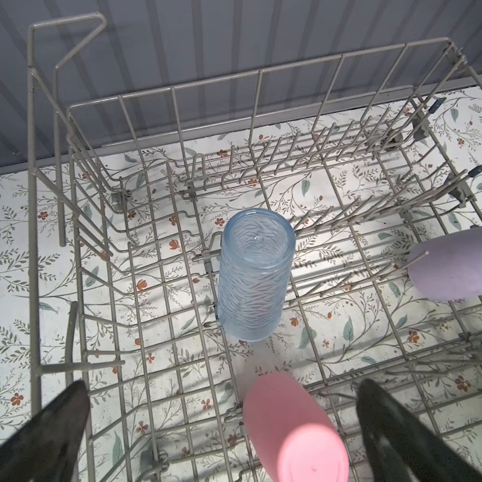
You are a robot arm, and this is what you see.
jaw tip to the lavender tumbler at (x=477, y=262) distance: 32.6 cm
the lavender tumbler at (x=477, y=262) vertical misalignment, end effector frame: 5.7 cm down
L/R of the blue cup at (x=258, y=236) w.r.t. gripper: right
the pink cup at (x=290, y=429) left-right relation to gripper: right
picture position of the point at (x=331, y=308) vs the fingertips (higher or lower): higher
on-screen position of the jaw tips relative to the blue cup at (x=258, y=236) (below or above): below
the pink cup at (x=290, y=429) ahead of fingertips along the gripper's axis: 6.8 cm
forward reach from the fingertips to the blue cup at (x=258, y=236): 15.5 cm
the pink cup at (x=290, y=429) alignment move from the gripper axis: 5.6 cm right, then 13.8 cm down
